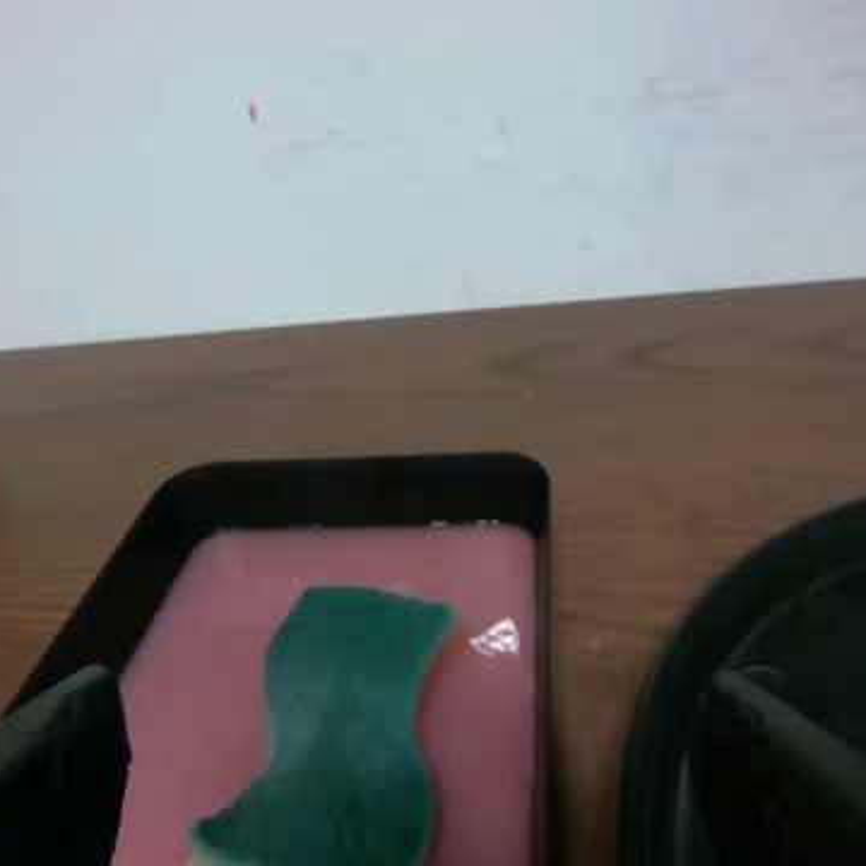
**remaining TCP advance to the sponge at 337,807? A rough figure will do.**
roughly 4 inches

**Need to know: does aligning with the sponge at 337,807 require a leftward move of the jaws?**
yep

